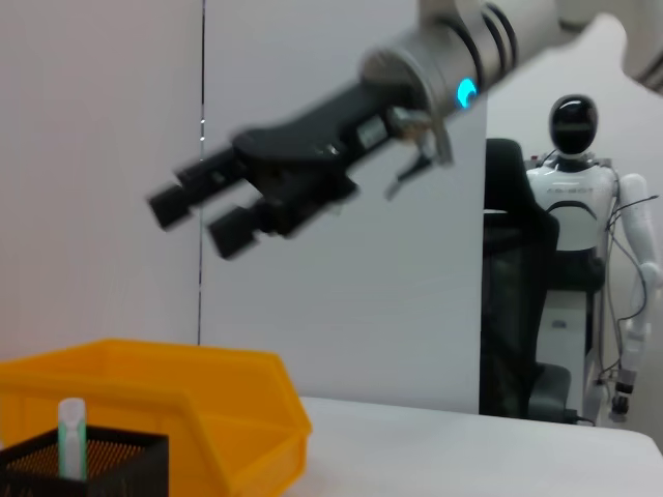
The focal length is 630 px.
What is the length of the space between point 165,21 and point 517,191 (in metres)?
1.01

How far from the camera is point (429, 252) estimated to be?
83.6 centimetres

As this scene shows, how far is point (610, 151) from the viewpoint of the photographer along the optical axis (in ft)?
8.20

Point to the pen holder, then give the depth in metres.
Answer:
(124, 468), 0.319 metres

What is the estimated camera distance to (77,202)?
0.68 m

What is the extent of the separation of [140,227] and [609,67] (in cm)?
228.3

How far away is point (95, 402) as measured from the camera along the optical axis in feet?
1.47

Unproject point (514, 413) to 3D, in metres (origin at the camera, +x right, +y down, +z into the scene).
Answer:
(0.473, 0.407, 1.587)

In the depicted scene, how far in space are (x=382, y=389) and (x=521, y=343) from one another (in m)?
0.78

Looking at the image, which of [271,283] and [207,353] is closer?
[207,353]

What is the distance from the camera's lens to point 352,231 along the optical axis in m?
0.86

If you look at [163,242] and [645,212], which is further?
[645,212]

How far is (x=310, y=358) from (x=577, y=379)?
1840mm

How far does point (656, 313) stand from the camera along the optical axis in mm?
2384

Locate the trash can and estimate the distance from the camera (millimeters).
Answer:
(155, 415), 430 millimeters

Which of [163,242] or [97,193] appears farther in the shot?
[163,242]

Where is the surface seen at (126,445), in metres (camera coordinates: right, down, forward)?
(-0.115, 0.113, 0.369)

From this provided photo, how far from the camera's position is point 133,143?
76.3 centimetres

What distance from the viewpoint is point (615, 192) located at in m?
2.21
